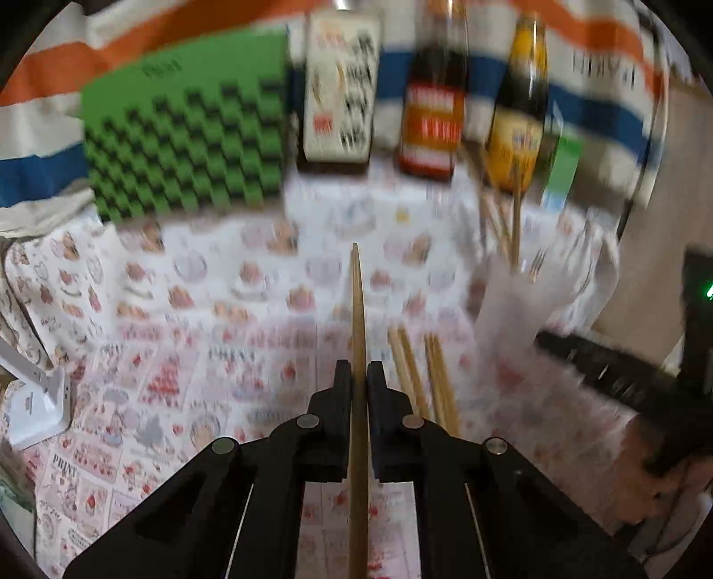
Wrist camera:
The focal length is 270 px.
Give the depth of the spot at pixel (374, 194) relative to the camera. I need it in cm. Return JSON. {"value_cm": 22.8}
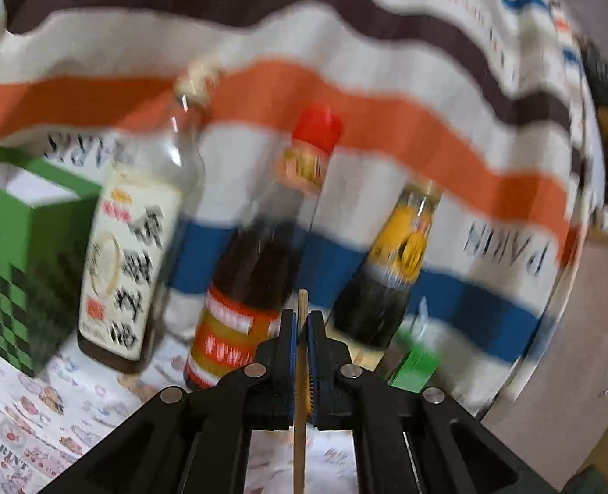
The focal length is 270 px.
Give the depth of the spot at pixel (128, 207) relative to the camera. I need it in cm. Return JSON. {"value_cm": 15.0}
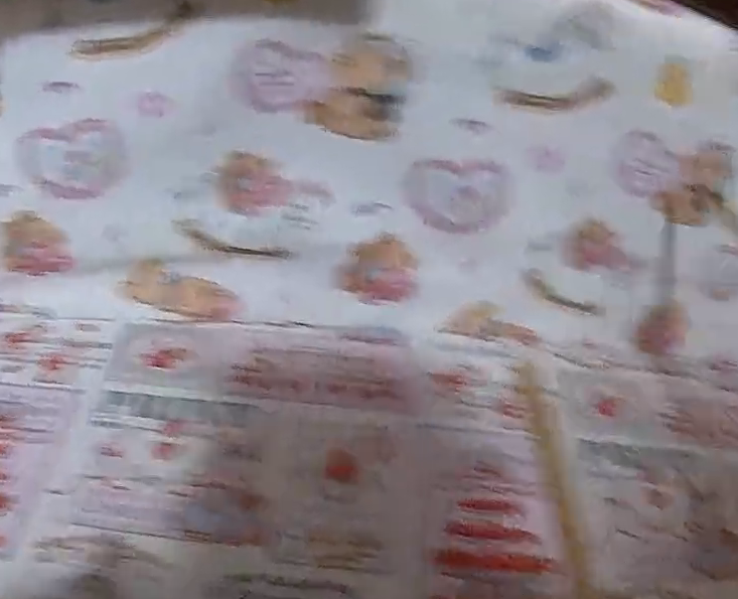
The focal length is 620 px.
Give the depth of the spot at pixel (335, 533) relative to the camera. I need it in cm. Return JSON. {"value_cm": 17.8}
